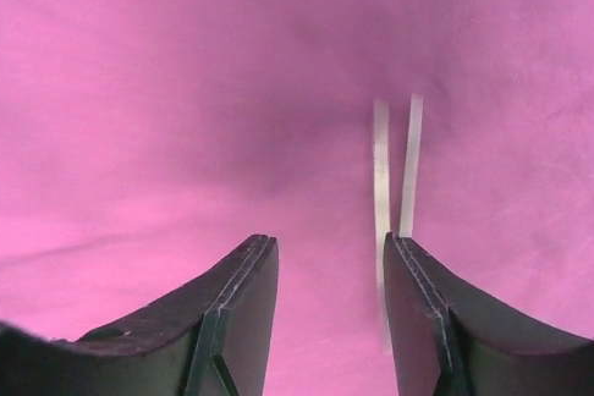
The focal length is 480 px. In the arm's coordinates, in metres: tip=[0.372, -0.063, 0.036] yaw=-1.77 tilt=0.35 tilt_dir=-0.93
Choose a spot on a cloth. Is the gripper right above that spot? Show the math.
Cloth: at (169, 59)
Going straight down, the gripper lands at: (307, 196)
Error right in the image: about -0.036 m
Error up in the image: about 0.053 m
Image right, in the arm's axes = (cos(yaw), sin(yaw)) = (cos(-1.77), sin(-1.77)) = (-0.198, -0.980)
Image up, in the arm's axes = (-sin(yaw), cos(yaw)) = (0.980, -0.198)
Move = error right * image right + error up * image up = -0.036 * (-0.198, -0.980) + 0.053 * (0.980, -0.198) = (0.059, 0.025) m
Target = tip + move = (0.372, -0.063) + (0.059, 0.025) = (0.431, -0.038) m
Length of the move = sqrt(0.059^2 + 0.025^2) = 0.064 m
Lined up (within 0.02 m)? 0.064 >= 0.02, so no
